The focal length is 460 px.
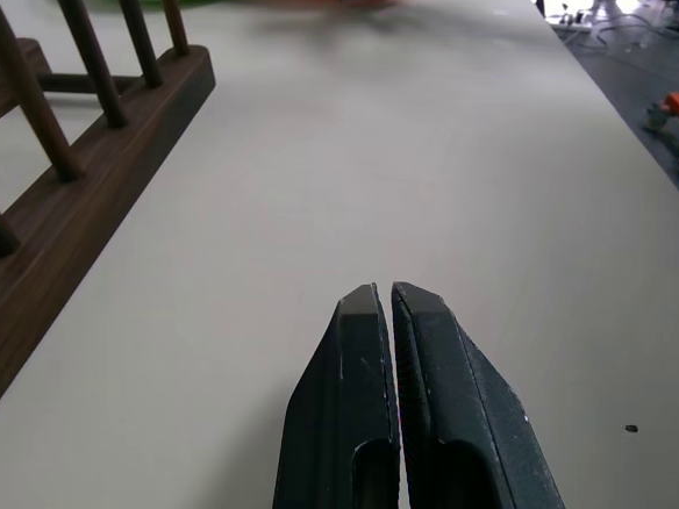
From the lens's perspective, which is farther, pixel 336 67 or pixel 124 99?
pixel 336 67

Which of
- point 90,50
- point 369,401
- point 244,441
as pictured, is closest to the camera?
point 369,401

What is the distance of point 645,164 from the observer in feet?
0.663

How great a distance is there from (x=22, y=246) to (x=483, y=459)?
13.8cm

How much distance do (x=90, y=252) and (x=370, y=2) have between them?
0.291 meters

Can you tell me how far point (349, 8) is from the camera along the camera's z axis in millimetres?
338

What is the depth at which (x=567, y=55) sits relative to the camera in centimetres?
28.1

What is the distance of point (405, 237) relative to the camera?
0.556 feet

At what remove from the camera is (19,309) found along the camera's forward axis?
12.6 centimetres

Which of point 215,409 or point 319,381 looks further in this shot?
point 215,409

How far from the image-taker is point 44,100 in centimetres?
13.7

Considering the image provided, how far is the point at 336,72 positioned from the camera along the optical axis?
269 millimetres

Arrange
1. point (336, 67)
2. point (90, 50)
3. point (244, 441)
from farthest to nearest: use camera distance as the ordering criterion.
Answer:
point (336, 67), point (90, 50), point (244, 441)

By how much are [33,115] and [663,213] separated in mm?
225

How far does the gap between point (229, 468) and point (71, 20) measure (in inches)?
5.98

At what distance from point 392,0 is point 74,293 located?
31.6cm

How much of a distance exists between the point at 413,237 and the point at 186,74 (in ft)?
0.452

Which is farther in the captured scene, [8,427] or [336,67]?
[336,67]

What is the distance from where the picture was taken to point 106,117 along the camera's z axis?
0.583 feet

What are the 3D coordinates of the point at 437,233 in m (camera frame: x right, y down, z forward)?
(0.037, -0.008, 0.171)

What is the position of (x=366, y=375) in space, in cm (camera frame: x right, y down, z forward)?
(0.4, 1.8, 6.7)

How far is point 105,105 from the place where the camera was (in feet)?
0.564

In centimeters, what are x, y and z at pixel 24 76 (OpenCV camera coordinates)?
(-9.0, -5.1, 12.9)
